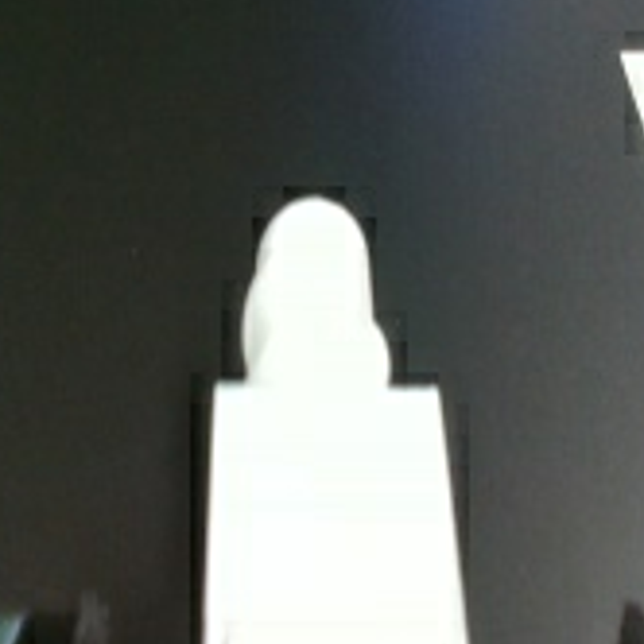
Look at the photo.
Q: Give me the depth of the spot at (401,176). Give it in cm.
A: It's 14.2 cm away.
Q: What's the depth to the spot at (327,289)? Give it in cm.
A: 9.2 cm from the camera.
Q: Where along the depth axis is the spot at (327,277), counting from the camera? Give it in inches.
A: Approximately 3.6 in.
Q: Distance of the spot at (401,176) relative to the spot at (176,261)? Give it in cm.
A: Looks like 5.2 cm.
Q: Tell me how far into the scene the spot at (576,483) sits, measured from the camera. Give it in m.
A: It's 0.116 m away.
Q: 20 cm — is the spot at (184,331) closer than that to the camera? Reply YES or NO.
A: YES
